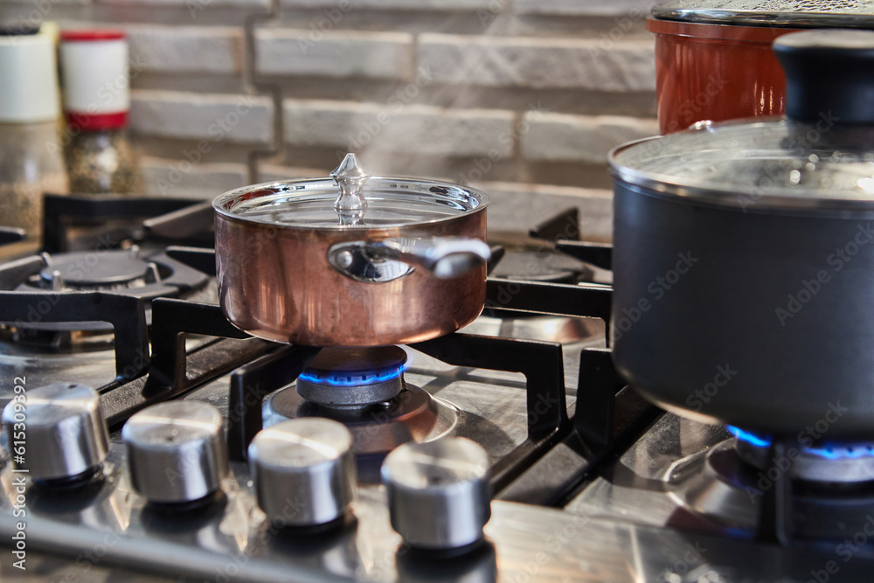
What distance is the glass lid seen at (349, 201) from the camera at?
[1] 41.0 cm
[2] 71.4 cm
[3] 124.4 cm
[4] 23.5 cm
[2]

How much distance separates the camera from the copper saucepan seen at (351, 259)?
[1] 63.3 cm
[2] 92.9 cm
[1]

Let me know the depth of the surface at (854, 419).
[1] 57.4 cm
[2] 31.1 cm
[1]

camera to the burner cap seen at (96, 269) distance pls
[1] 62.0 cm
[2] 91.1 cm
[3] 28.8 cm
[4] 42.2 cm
[2]

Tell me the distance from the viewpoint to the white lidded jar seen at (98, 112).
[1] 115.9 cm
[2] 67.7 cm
[1]

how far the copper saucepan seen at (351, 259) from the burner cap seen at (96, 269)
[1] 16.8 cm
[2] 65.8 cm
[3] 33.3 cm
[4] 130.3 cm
[3]

